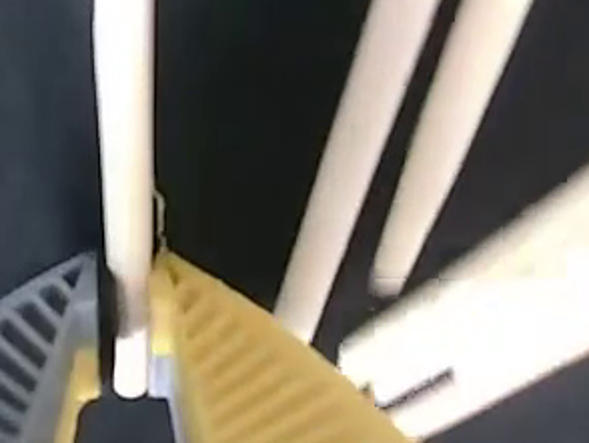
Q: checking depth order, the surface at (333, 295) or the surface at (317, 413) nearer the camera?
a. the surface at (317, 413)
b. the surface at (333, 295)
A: a
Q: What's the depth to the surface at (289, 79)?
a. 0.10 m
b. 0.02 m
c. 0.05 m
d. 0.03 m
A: a
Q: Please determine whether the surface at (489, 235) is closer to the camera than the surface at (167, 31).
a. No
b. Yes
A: a
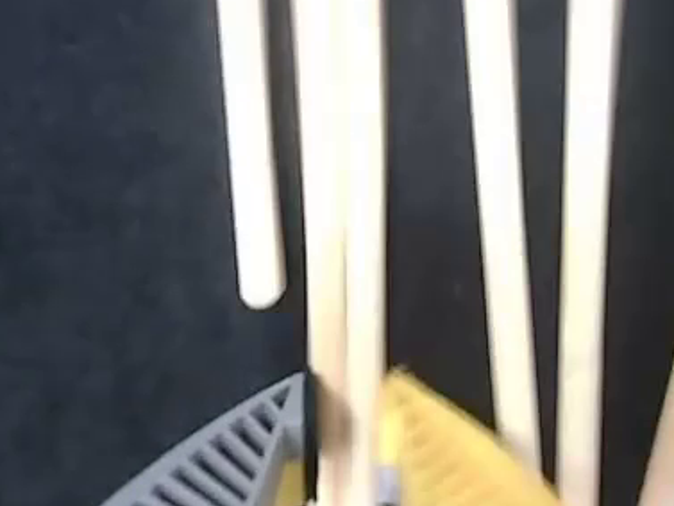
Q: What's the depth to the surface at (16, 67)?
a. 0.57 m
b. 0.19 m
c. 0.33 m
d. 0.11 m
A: d
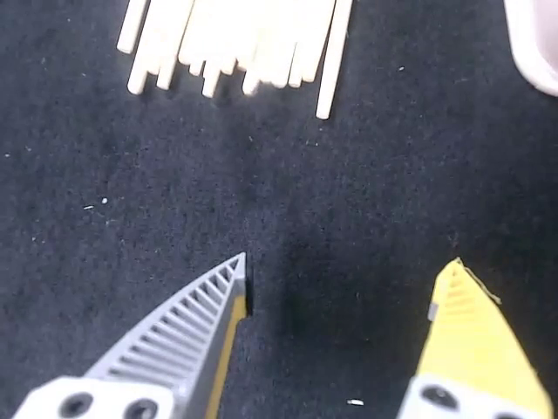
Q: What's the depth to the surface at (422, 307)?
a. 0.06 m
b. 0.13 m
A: b
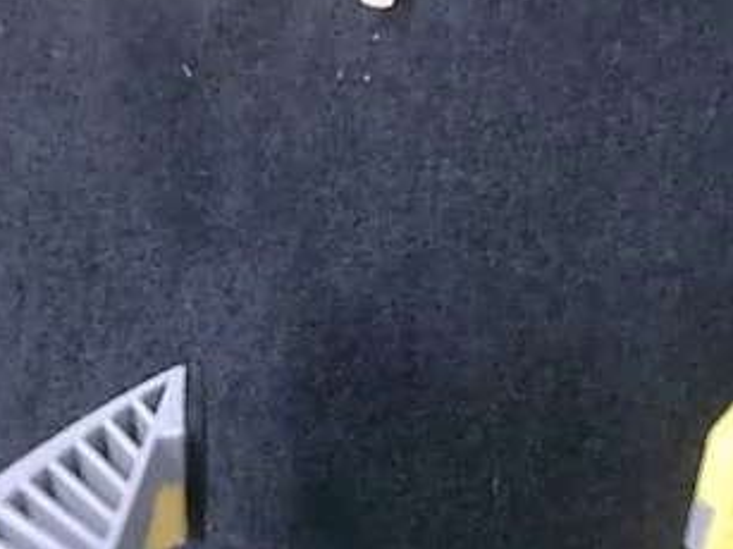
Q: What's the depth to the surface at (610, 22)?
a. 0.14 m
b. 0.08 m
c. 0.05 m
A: a
